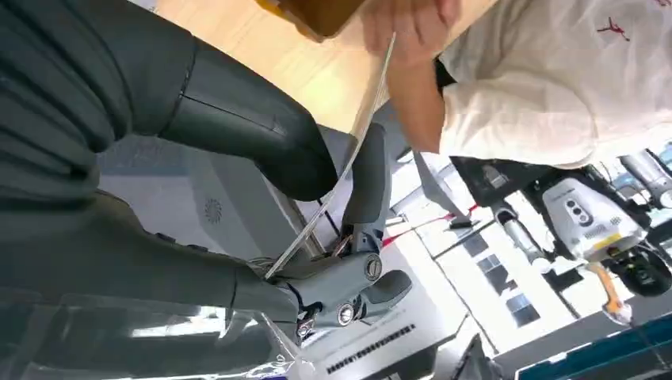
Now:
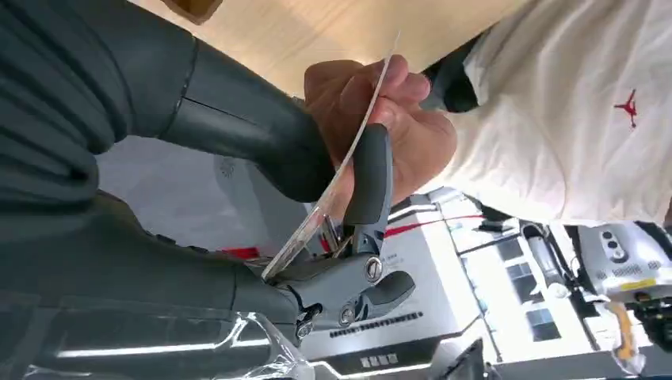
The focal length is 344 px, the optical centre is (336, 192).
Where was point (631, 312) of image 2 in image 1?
[607, 268]
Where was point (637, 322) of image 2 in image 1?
[614, 276]
